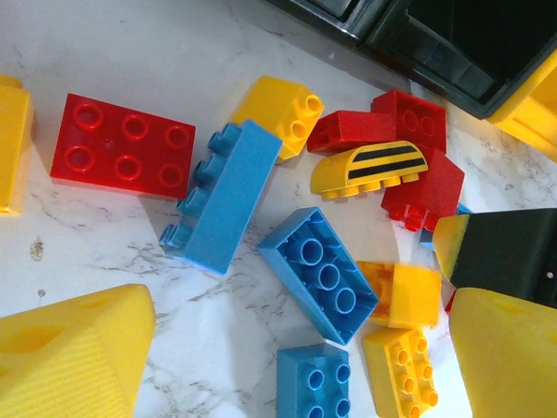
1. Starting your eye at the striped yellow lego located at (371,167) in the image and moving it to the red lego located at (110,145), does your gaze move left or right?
Left
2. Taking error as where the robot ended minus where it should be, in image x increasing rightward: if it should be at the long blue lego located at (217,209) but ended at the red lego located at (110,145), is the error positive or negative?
Negative
